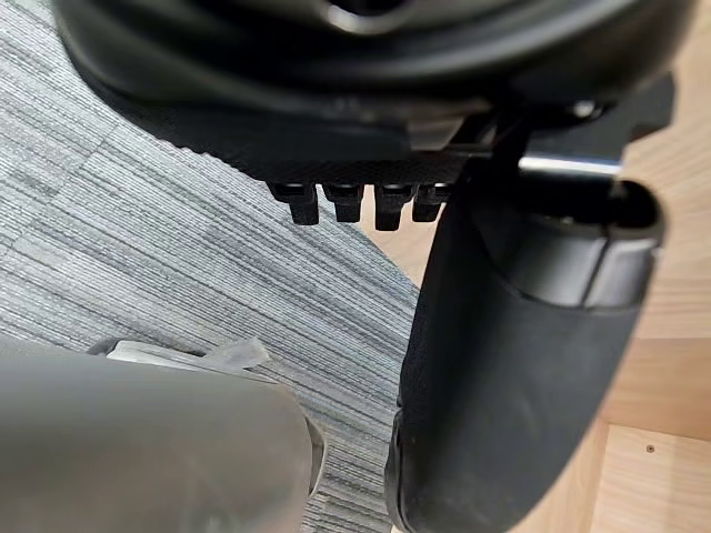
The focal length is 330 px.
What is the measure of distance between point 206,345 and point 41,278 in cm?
18.8

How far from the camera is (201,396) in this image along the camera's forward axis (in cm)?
11.4

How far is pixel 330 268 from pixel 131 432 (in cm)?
43.2

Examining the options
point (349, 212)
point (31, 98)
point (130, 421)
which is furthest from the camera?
point (31, 98)

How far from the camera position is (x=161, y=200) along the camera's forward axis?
0.431 metres

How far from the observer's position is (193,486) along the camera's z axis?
99 millimetres

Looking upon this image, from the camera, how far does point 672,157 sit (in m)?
0.208

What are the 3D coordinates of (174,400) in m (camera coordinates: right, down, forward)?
(-0.063, 0.038, 0.107)

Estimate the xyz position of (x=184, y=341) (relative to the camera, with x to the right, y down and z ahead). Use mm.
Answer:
(-236, 75, 420)

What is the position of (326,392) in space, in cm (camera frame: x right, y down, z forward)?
(-6.7, 16.4, 49.1)

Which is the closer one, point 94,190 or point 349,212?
point 349,212

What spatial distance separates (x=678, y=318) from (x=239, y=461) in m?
0.370

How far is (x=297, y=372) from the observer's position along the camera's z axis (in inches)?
18.77

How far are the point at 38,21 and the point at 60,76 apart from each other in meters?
0.079

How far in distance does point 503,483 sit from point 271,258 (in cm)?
46.0

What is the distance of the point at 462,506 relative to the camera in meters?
0.068

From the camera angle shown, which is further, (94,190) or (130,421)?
(94,190)

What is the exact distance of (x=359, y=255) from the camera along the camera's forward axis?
0.547 meters

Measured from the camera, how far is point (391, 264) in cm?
57.1

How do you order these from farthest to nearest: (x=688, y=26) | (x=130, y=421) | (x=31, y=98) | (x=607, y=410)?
(x=607, y=410) → (x=31, y=98) → (x=130, y=421) → (x=688, y=26)

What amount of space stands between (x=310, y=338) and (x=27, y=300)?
1.059 ft

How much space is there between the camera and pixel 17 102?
376mm

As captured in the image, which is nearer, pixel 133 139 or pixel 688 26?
pixel 688 26
